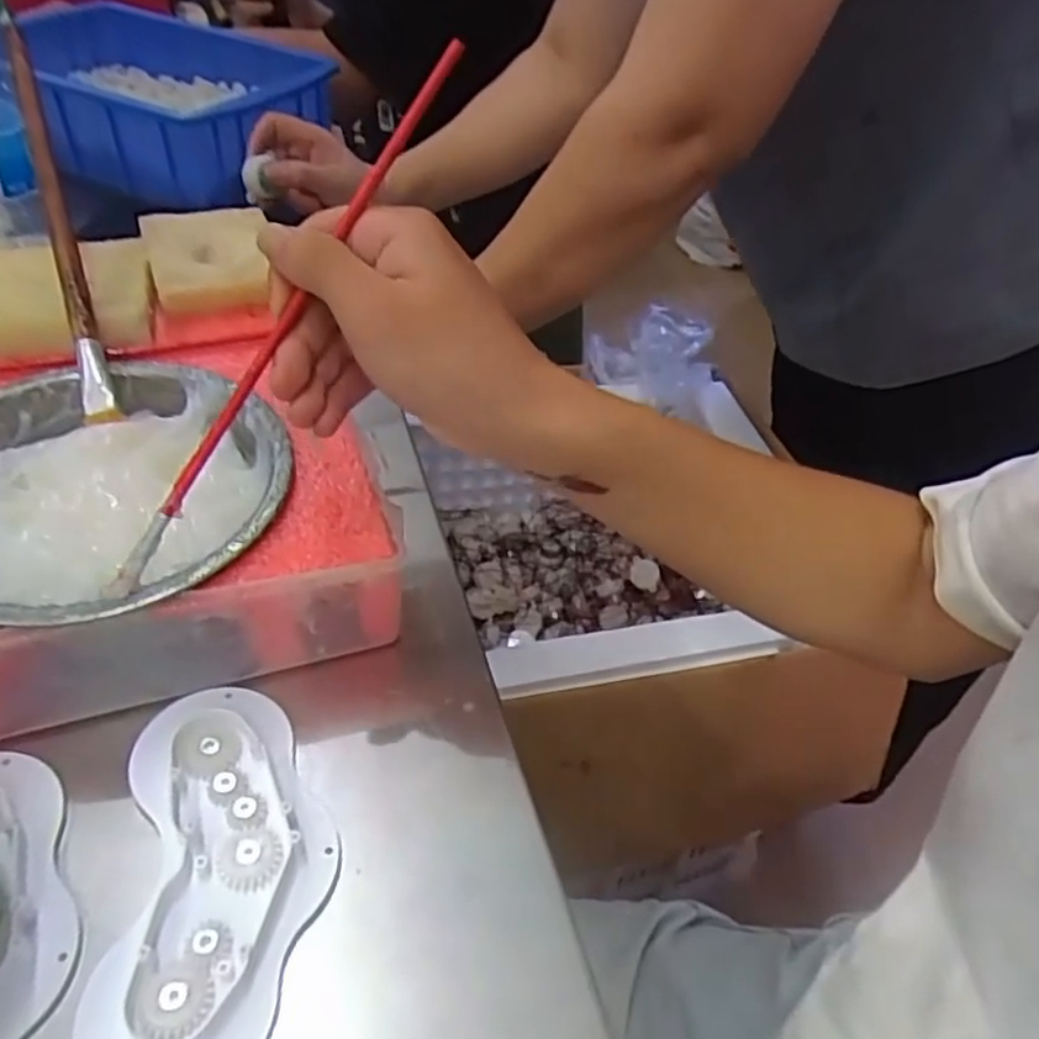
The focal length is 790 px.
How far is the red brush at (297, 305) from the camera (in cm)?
30.4
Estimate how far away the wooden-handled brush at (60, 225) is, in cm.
41.0
